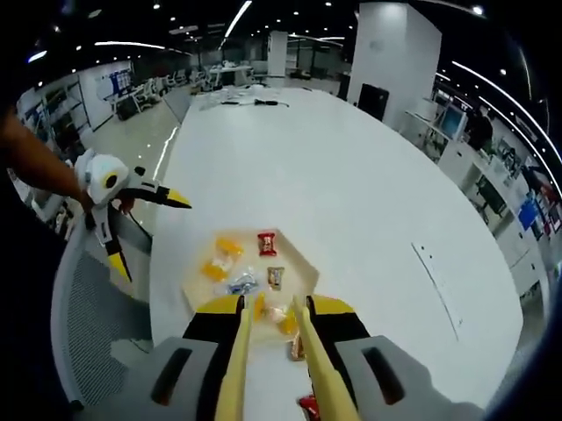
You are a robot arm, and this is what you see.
Camera distance of the tray seen at (297,255) (meters)?
0.309
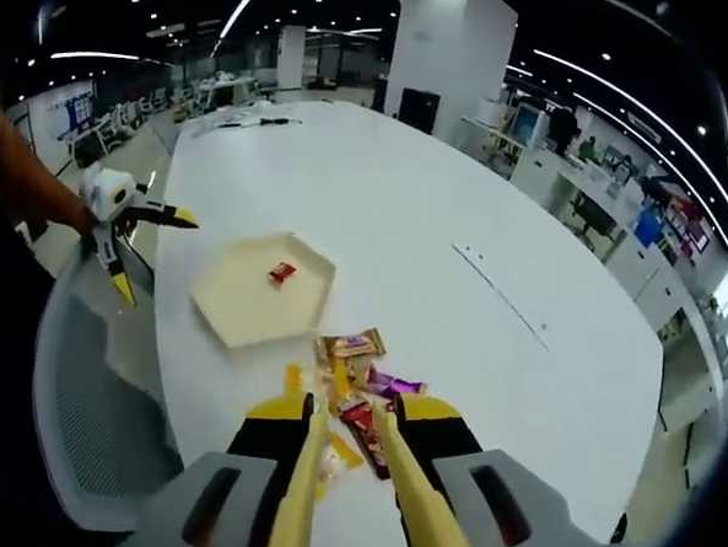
Camera distance of pixel (366,87) (meters)?
4.954
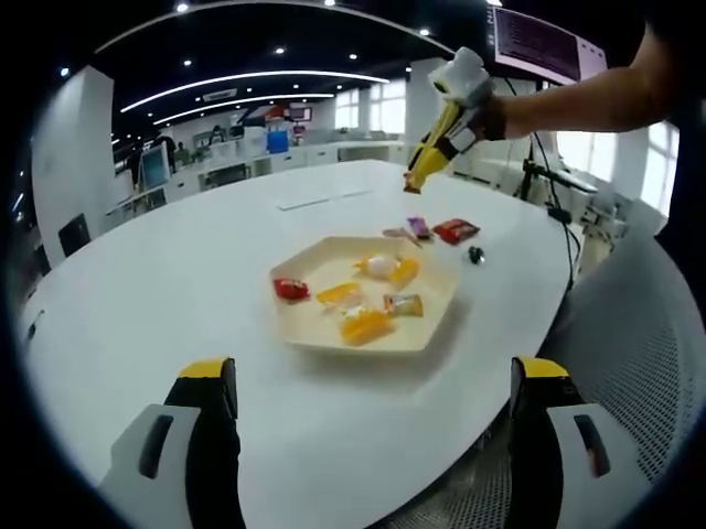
Camera distance of the red packet seen at (292,290) (meters)?
0.260
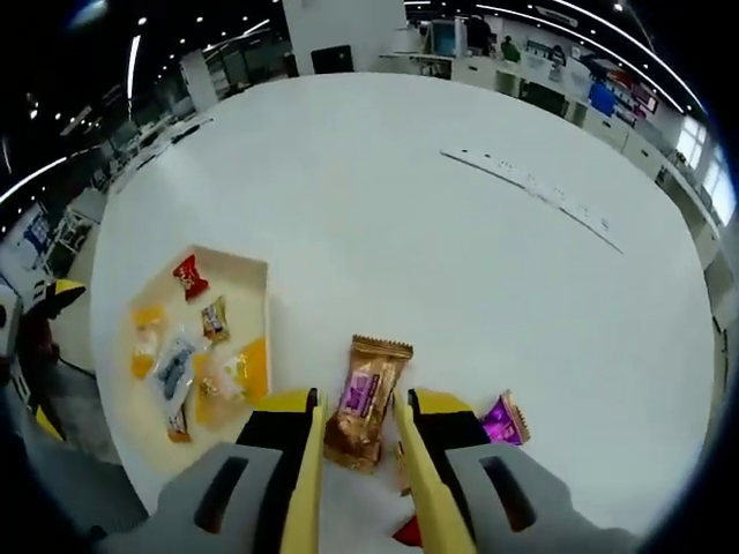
Camera distance of the gold-brown wrapped candy seen at (367,375) (meters)?
0.136
